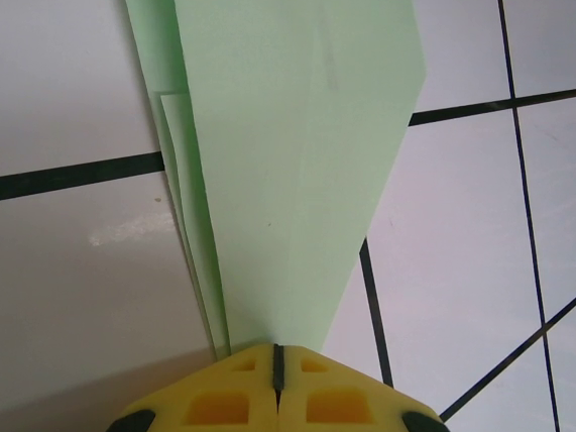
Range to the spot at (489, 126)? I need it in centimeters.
15.7 cm
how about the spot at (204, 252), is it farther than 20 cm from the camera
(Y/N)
N
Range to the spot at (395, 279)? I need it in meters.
0.124 m
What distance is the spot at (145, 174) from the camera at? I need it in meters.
0.080 m
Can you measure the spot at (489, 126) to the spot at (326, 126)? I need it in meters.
0.085 m
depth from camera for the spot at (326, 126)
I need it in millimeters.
108 mm
